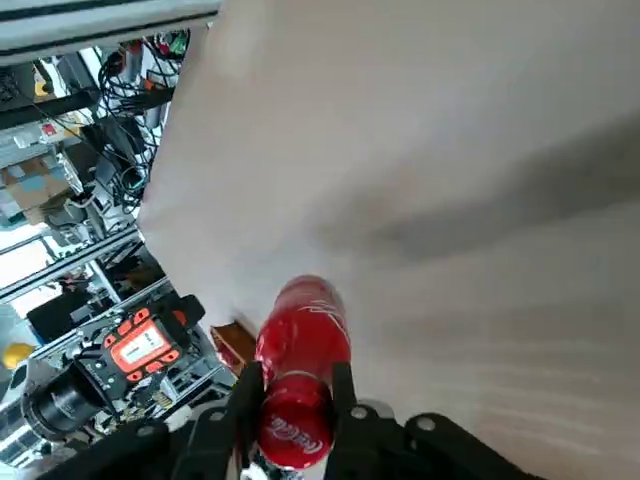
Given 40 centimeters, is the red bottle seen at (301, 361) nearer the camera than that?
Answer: yes
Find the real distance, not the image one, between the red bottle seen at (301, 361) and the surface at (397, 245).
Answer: 31.9 centimeters
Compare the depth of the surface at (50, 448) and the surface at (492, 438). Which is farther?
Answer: the surface at (492, 438)
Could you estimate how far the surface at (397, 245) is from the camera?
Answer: 46.6 centimeters
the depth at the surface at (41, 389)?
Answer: 43.1 centimeters
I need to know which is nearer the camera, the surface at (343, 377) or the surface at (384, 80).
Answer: the surface at (343, 377)
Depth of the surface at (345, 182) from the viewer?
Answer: 47.9 centimeters
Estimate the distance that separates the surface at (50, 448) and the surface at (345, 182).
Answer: 43.8 centimeters
